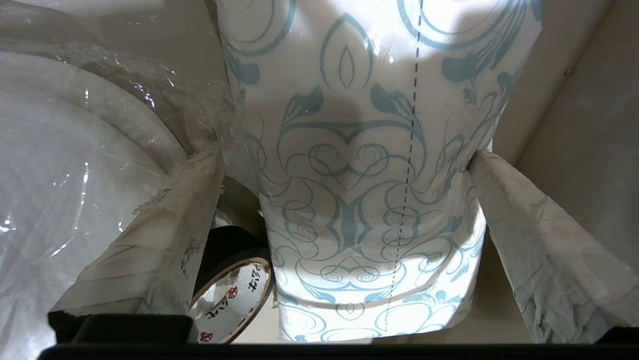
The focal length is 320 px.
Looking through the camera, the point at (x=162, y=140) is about 14 cm away.
